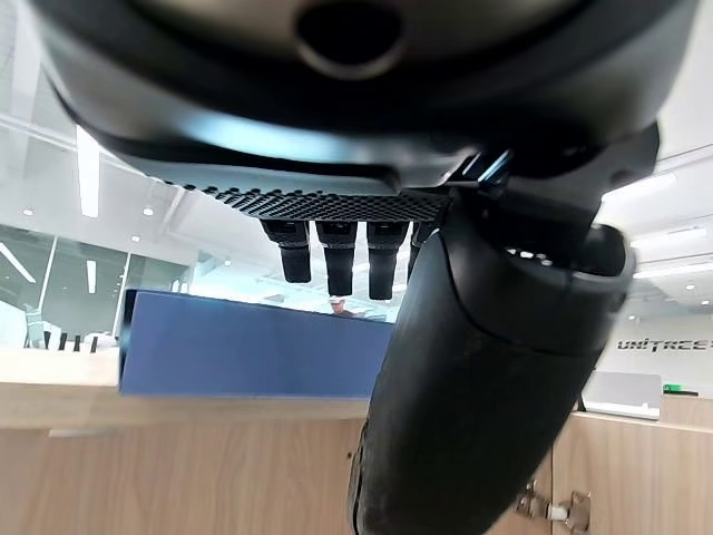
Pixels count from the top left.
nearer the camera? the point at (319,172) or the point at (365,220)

The point at (319,172).

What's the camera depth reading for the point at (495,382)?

64 mm.

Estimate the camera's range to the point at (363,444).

98 mm.

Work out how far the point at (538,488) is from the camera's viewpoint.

414 mm.

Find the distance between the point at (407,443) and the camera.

75 mm.

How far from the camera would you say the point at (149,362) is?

146 mm.

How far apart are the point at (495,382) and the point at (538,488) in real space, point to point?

460 mm.

